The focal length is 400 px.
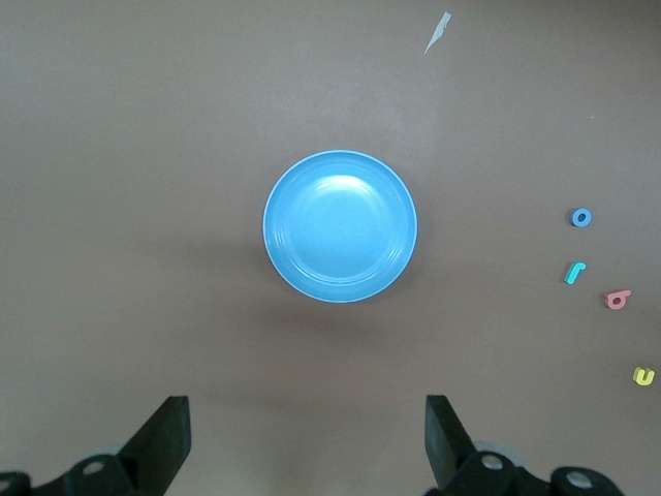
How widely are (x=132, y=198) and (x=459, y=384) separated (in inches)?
20.68

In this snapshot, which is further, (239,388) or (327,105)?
(239,388)

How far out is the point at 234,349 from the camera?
0.571 meters

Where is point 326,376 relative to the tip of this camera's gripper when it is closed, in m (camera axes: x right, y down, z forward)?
(0.000, 0.117, 0.415)

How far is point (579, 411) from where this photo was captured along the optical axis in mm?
592

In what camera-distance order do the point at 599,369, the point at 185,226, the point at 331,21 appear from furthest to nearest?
the point at 599,369, the point at 185,226, the point at 331,21

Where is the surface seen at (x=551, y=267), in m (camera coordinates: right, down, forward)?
(0.301, 0.020, 0.550)

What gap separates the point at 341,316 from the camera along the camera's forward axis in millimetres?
562

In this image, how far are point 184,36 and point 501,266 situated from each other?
508 millimetres

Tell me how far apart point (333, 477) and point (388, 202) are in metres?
0.428

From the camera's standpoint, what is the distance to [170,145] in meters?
0.517

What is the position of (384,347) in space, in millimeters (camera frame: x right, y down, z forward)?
(73, 136, 571)

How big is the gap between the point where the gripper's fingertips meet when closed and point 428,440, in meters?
0.049

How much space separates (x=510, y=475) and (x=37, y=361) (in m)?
0.677

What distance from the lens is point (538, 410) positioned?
1.940 ft

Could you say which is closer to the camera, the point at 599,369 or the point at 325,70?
the point at 325,70

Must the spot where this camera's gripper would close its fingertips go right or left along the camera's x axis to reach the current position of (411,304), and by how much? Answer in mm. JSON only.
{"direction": "right", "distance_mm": 119}

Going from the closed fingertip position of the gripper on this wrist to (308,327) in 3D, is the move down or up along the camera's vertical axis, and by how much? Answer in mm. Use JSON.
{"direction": "down", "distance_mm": 43}

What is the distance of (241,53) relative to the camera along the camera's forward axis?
0.496 m

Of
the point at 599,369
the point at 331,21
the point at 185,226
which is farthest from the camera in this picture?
the point at 599,369

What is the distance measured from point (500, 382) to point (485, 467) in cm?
53.9

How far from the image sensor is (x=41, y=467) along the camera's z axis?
0.606 meters

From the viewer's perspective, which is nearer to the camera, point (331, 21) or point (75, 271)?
point (331, 21)

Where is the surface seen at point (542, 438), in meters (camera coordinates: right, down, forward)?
(0.316, 0.282, 0.600)

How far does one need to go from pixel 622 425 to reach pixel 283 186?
612 mm

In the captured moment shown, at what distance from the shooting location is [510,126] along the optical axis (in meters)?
0.514

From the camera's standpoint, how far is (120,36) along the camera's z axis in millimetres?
492
